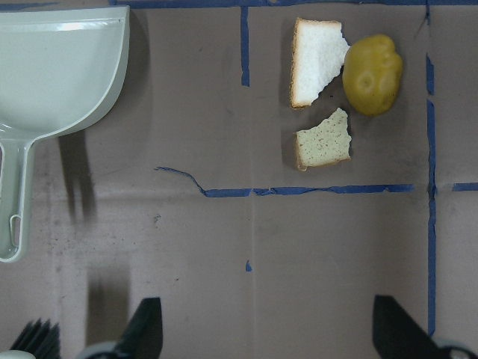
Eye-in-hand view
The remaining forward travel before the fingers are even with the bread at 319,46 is 28.5 centimeters.
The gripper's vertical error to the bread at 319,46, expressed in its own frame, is 18.9 centimeters up.
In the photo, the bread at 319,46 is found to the right of the gripper.
